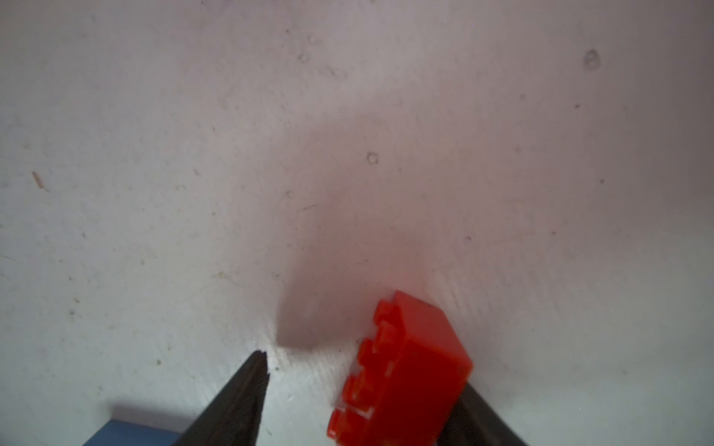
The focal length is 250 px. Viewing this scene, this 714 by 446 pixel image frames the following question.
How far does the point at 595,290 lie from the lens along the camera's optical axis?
0.092 metres

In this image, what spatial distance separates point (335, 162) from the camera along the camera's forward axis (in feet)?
0.306

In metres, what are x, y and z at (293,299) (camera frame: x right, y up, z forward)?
(-0.021, -0.030, 0.103)

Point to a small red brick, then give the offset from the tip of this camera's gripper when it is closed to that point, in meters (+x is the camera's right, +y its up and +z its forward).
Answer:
(409, 367), offset (0.020, 0.011, -0.023)

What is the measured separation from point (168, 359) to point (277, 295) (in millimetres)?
58

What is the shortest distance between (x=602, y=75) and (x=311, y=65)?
0.097 meters

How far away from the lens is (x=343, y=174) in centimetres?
9.4

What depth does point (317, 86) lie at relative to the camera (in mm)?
90

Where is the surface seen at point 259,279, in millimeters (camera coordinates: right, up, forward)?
(-34, -22, 102)

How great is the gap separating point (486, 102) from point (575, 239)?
0.184 feet

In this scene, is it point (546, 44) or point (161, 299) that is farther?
point (161, 299)

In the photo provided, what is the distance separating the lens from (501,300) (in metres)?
0.096

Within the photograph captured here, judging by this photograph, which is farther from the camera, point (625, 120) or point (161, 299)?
point (161, 299)

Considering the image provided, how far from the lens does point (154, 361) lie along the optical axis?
0.111 m

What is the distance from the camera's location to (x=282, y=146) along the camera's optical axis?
9.4 centimetres

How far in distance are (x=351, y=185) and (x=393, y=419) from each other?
71 mm

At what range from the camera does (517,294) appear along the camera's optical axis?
95 millimetres
